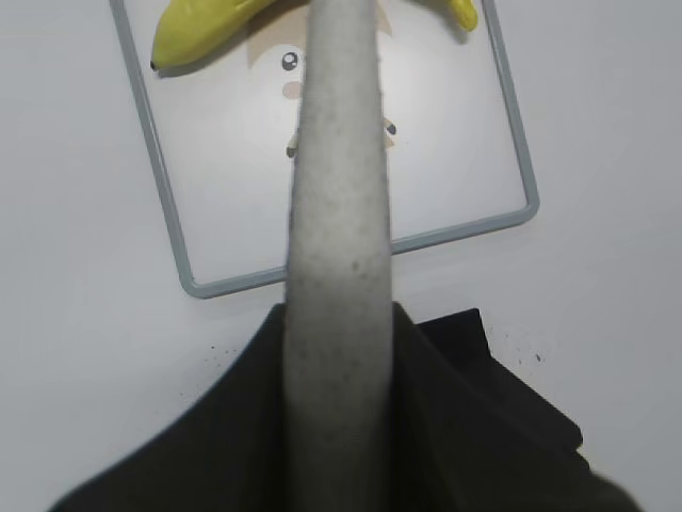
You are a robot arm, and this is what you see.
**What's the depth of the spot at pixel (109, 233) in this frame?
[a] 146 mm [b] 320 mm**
[b] 320 mm

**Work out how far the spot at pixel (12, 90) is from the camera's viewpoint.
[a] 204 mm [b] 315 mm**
[b] 315 mm

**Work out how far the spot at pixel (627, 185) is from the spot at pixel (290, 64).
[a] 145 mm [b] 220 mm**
[b] 220 mm

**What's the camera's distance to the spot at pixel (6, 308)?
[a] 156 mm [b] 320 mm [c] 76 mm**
[b] 320 mm

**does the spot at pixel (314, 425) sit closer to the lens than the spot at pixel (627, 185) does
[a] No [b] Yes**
[b] Yes

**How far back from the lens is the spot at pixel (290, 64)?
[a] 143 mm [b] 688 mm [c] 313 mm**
[c] 313 mm

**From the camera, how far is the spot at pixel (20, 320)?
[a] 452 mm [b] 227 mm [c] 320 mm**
[c] 320 mm

